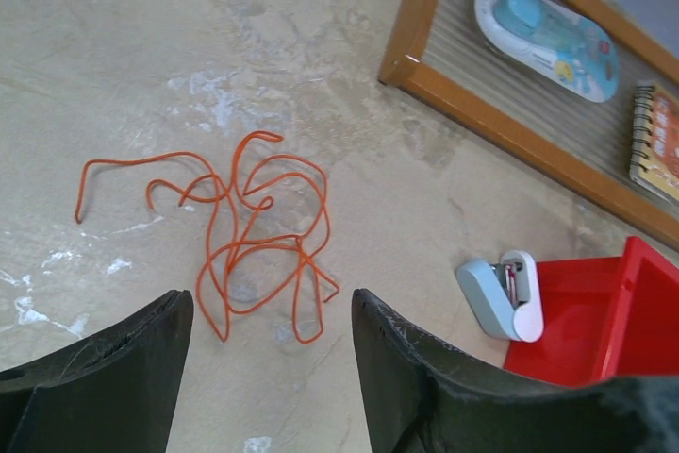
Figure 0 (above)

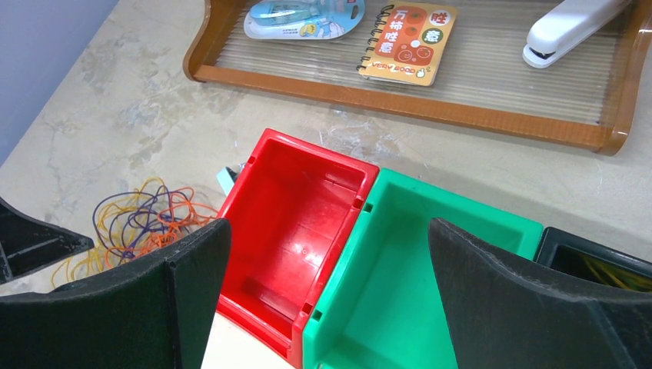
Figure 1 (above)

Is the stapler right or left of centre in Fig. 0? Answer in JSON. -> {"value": "right"}
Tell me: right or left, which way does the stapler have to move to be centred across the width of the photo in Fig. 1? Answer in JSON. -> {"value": "left"}
